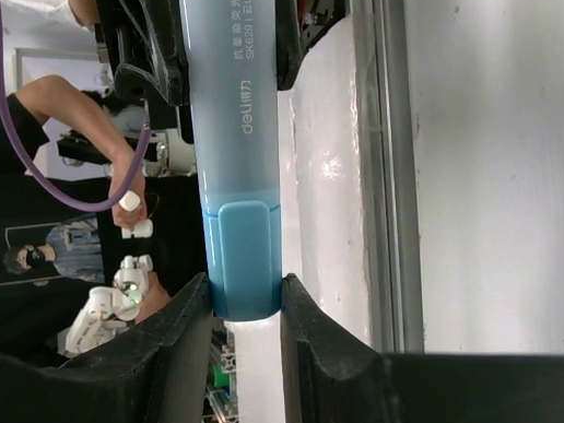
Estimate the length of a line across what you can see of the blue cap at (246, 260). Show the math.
True size ≈ 2.2 cm
Edge pixels: (208, 262), (280, 259)
Size in pixels = √((280 - 208)² + (262 - 259)²) = 72 px
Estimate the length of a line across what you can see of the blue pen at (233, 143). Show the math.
True size ≈ 2.2 cm
Edge pixels: (195, 144), (277, 142)
Size in pixels = √((277 - 195)² + (144 - 142)²) = 82 px
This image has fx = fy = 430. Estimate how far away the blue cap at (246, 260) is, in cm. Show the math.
Distance = focal length · true size / size in pixels = 430 · 2.2 / 72 = 13.1 cm
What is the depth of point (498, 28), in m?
0.216
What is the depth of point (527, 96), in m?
0.202
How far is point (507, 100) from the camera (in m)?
0.213
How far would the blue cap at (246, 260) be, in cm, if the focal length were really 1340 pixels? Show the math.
Distance = focal length · true size / size in pixels = 1340 · 2.2 / 72 = 40.9 cm
